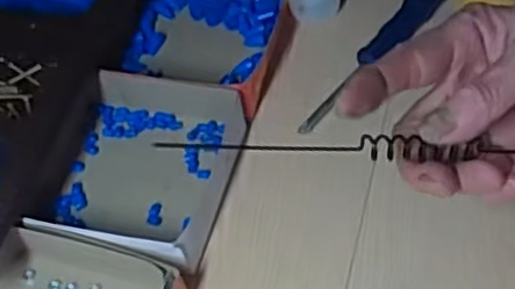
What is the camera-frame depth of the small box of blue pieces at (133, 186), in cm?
46.3
